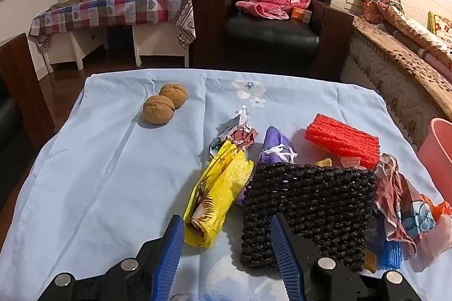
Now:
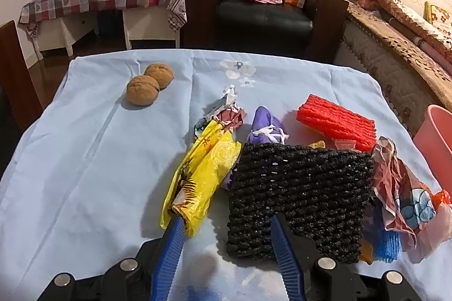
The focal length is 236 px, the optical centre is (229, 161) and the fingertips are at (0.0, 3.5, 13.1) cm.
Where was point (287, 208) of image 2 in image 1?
[296, 222]
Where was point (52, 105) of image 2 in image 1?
[70, 121]
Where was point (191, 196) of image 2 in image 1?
[209, 211]
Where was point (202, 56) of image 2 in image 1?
[214, 76]
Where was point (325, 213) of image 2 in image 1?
[331, 226]
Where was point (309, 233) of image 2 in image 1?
[317, 244]
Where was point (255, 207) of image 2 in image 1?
[267, 221]
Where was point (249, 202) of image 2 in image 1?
[261, 216]
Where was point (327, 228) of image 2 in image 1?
[333, 240]
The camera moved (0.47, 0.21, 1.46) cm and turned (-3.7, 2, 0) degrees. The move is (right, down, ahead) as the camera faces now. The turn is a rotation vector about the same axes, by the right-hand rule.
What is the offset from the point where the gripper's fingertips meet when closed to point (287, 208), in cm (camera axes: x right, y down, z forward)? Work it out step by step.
Match in image 1: (296, 222)
Lens distortion: small
Without the rotation = (296, 222) rotated by (3.7, -2, 0) degrees = (286, 206)
Parallax in y = 206 - 208 = -2 px, too small to triangulate
Estimated depth ≈ 14.9 cm
Right of the camera ≈ 3.8 cm
Down from the camera ≈ 3.1 cm
Offset = (right, down, depth) - fingertips = (3.8, 3.1, 14.9) - (0.0, 3.5, 13.1) = (3.8, -0.4, 1.8) cm
Would closing now pinch that exact spot? no
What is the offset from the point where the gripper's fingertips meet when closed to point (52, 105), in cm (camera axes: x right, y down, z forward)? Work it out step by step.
Match in image 1: (70, 121)
Lens distortion: too large to triangulate
Estimated depth ≈ 21.5 cm
Right of the camera ≈ -20.9 cm
Down from the camera ≈ -6.6 cm
Offset = (right, down, depth) - fingertips = (-20.9, -6.6, 21.5) - (0.0, 3.5, 13.1) = (-20.9, -10.1, 8.4) cm
Would closing now pinch that exact spot? no
